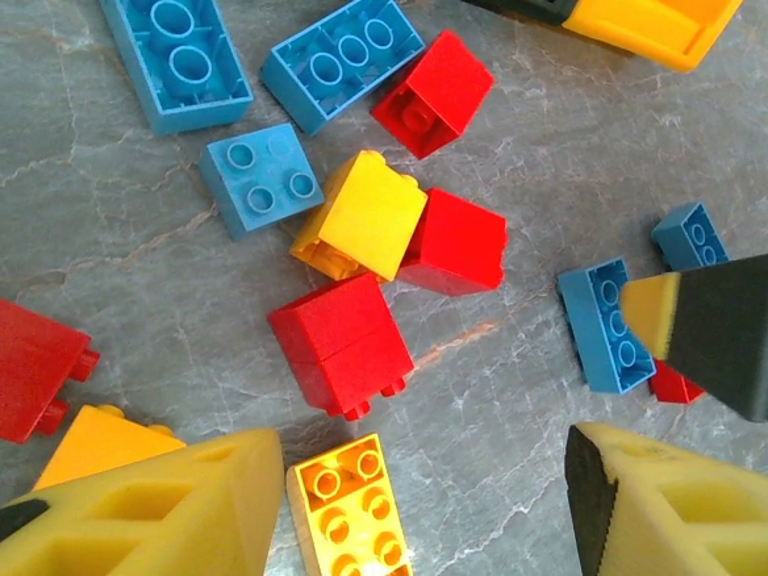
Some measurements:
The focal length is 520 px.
- To bring the orange-yellow container at pixel (664,9) to the middle of the view, should the image content be dragged left or right?
= left
- Were the orange-yellow container at pixel (664,9) exchanged with an item placed at the very middle of the picture, in which direction, right or left, would the item be carried?
= right
